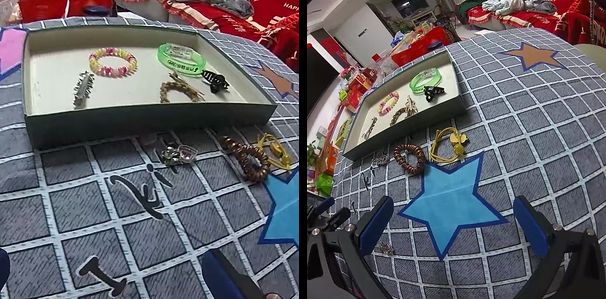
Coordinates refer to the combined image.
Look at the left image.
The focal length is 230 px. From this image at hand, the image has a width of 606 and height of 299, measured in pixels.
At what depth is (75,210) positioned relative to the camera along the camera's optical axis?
15.2cm

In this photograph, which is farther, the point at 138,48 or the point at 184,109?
the point at 138,48

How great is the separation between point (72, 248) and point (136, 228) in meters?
0.047

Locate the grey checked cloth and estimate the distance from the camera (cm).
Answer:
(64, 212), 14.9 cm

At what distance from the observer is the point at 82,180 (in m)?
0.169

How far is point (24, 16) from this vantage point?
1.960ft

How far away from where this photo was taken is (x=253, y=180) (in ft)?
0.695

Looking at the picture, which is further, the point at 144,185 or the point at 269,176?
the point at 269,176

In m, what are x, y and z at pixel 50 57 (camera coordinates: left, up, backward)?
(0.130, 0.134, -0.286)

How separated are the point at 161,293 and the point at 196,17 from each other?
1509mm

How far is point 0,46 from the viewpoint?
0.970ft

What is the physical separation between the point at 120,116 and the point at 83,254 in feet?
0.365

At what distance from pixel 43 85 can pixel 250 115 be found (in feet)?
0.795

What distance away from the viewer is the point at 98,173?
176mm

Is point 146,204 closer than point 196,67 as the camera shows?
Yes

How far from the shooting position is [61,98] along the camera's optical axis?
0.228 metres

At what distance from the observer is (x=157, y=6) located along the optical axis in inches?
61.02

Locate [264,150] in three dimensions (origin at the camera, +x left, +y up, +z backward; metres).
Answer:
(-0.138, 0.004, -0.254)
